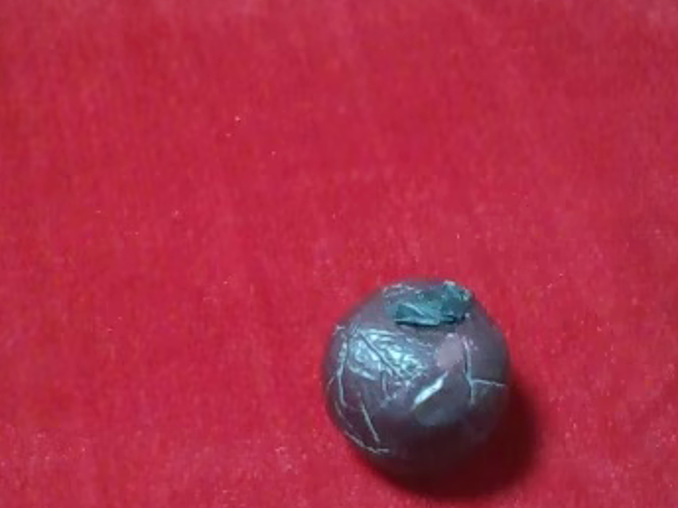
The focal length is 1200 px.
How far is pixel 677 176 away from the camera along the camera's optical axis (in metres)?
0.470

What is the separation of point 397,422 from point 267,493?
60 millimetres

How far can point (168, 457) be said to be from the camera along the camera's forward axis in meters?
0.411

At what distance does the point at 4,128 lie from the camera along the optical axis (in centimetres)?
49.1

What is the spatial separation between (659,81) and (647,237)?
0.255ft

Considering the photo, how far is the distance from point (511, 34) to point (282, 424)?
0.203 m

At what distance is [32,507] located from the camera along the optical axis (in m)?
0.403

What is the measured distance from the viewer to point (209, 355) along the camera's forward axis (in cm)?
43.3

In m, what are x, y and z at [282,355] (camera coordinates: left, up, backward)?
(0.020, -0.037, -0.432)

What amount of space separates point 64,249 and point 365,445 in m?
0.152

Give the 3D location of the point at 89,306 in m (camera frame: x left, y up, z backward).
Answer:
(0.093, -0.020, -0.447)

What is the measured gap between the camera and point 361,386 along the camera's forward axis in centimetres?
37.1

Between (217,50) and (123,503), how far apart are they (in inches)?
8.02

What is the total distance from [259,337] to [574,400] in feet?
0.374

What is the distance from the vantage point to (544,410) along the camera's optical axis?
0.415 meters

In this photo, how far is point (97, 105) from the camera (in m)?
0.497

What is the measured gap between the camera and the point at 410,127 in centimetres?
48.7

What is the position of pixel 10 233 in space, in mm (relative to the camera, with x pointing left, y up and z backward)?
(128, 8, -465)
